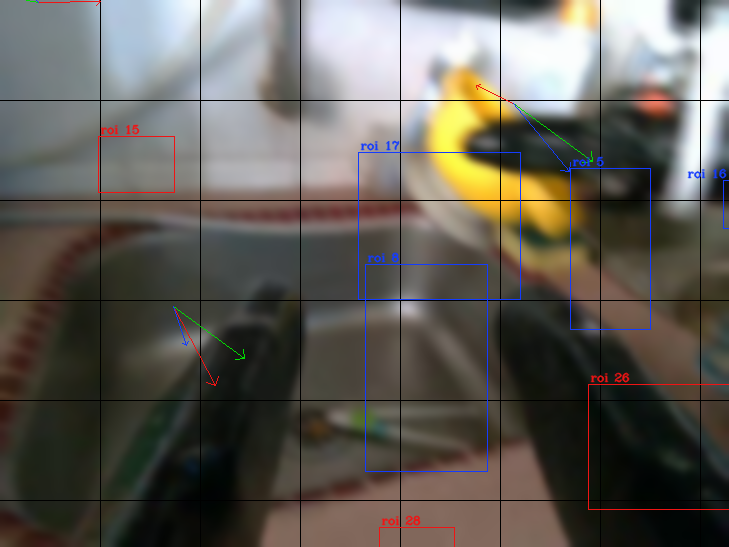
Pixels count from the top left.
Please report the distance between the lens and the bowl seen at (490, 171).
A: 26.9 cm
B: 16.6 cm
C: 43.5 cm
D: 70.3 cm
A
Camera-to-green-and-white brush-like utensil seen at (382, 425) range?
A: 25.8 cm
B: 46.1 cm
B
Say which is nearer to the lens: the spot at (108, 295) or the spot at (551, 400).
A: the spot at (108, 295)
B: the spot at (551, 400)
B
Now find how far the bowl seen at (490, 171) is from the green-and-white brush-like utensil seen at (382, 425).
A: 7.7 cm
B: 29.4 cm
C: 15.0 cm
B
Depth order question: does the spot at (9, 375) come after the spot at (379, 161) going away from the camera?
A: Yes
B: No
B
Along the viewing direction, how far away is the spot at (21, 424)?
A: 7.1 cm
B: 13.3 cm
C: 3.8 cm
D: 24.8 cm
D
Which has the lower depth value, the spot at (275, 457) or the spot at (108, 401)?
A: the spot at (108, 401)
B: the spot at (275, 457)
B
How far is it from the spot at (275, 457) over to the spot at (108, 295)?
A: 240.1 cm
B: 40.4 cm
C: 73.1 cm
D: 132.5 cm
B
